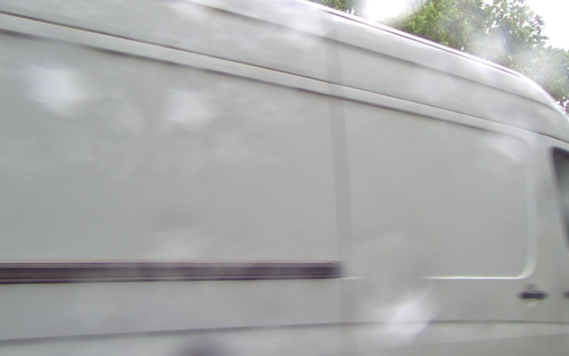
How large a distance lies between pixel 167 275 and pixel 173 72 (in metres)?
0.71

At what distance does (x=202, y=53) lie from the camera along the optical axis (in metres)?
2.10

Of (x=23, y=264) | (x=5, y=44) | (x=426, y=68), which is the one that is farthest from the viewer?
(x=426, y=68)

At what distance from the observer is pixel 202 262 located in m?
1.89

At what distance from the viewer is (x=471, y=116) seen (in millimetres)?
2925

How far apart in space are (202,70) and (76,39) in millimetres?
454

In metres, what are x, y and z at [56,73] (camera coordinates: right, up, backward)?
(-0.75, 0.33, -1.82)

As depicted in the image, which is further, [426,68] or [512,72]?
[512,72]

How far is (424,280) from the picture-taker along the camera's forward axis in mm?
2529

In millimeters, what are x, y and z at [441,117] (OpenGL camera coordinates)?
(802, 289, -2812)

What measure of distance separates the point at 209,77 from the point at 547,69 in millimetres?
2032

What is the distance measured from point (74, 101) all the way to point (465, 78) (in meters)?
2.05

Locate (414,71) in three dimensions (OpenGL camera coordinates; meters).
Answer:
(0.66, 0.51, -2.79)

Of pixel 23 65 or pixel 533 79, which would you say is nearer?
pixel 23 65

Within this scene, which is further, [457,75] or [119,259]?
[457,75]

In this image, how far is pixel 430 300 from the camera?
2.54m

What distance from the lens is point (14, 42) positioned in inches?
69.0

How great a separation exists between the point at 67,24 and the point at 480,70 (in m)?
2.18

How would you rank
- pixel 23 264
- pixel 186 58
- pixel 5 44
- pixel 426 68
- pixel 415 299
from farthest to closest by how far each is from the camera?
pixel 426 68, pixel 415 299, pixel 186 58, pixel 5 44, pixel 23 264

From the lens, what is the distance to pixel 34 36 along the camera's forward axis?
1.79 metres

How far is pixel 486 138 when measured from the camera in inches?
116

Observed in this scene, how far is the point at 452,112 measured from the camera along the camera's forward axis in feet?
9.31

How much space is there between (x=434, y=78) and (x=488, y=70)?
1.41 feet
